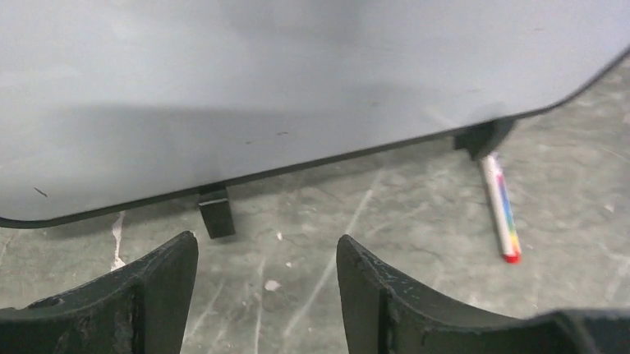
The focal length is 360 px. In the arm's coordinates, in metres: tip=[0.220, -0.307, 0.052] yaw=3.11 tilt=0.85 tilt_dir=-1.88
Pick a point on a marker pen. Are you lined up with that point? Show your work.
Marker pen: at (502, 218)
Going straight down, the gripper lands at: (244, 224)
Offset right in the image ≈ 0.172 m
Offset up in the image ≈ 0.000 m
Image right, in the arm's axes = (cos(yaw), sin(yaw)) = (cos(3.11), sin(3.11)) = (-1.000, 0.032)
Image up, in the arm's axes = (-sin(yaw), cos(yaw)) = (-0.032, -1.000)
Move = offset right × image right + offset up × image up = 0.172 × (-1.000, 0.032) + 0.000 × (-0.032, -1.000) = (-0.172, 0.006) m
Goal = tip + move = (0.220, -0.307) + (-0.172, 0.006) = (0.048, -0.301) m
Length of the move = √((-0.172)² + 0.006²) = 0.172 m
Lined up (within 0.02 m)? 0.172 ≥ 0.02, so no
